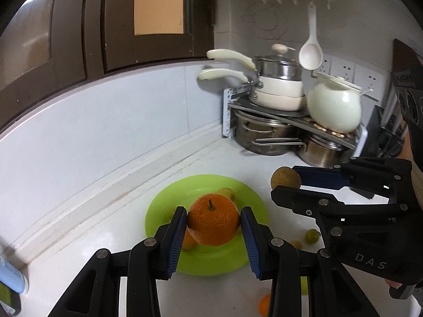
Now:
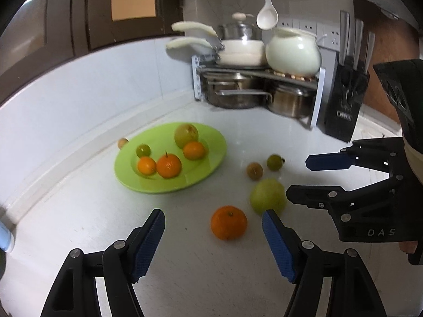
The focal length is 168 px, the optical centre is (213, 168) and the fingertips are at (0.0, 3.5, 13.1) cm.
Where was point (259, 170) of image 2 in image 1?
[299, 245]
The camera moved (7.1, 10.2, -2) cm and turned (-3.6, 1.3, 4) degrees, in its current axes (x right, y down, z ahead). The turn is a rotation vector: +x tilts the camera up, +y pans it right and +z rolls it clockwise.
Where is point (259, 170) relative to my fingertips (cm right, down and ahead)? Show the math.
In image 1: (299, 245)
Lens distortion: too large to triangulate
Depth by eye ≈ 25.0 cm
Right of the camera ≈ 7.1 cm
Down from the camera ≈ 0.4 cm
From the fingertips = (right, down, depth) - fingertips = (7.1, 0.4, 25.0) - (0.0, 3.5, 13.1) = (7.1, -3.1, 11.9) cm
Between the fingers? no
